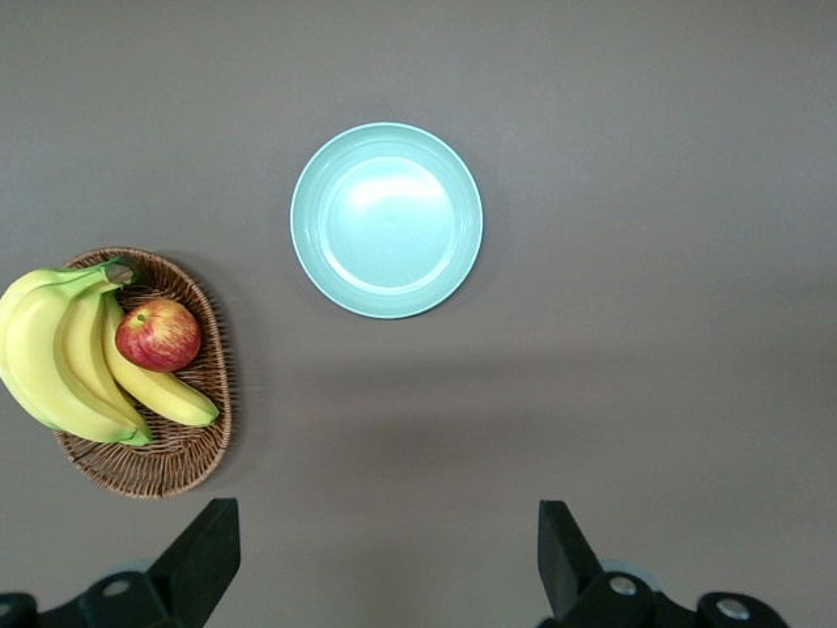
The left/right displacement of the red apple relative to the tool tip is 24.8 cm to the left.
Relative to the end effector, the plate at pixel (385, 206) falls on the left.
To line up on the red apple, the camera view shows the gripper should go up.
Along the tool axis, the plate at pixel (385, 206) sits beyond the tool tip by 38.5 cm.
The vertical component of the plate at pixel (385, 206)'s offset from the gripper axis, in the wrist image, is 14.9 cm up.
